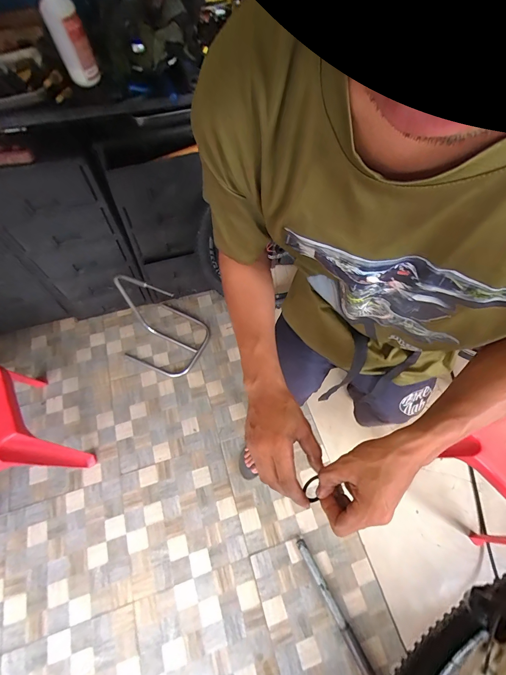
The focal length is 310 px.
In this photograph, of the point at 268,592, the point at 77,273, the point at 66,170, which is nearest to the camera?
the point at 66,170

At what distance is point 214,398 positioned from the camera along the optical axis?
1.342 meters

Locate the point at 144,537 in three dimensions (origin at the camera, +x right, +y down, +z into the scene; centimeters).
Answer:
(-38.6, 71.5, 111.4)

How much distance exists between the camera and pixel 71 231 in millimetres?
1112

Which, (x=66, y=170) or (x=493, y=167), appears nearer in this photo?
(x=493, y=167)

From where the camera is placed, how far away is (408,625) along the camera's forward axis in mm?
1008

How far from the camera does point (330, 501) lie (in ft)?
1.223

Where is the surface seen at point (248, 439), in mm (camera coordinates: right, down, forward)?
(-6, 139, 419)

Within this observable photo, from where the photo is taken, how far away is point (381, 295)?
35.6 centimetres

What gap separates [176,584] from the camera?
41.29 inches

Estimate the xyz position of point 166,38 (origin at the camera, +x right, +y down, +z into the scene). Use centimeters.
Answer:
(-23.1, -80.0, 82.7)

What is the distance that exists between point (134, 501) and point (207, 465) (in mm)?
291

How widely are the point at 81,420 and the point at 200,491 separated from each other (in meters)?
0.580

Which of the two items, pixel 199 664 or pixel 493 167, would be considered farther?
pixel 199 664

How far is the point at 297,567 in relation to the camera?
3.515 feet

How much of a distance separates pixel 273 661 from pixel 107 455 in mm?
879

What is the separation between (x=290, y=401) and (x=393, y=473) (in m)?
0.144

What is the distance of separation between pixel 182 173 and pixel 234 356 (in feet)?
2.537

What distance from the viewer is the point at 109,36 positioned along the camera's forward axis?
0.847 metres

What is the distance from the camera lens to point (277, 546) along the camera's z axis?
1.105 meters

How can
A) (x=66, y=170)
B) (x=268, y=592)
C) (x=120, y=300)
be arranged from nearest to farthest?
1. (x=66, y=170)
2. (x=268, y=592)
3. (x=120, y=300)

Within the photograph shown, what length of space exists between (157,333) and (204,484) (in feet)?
2.284

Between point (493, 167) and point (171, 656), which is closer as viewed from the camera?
point (493, 167)
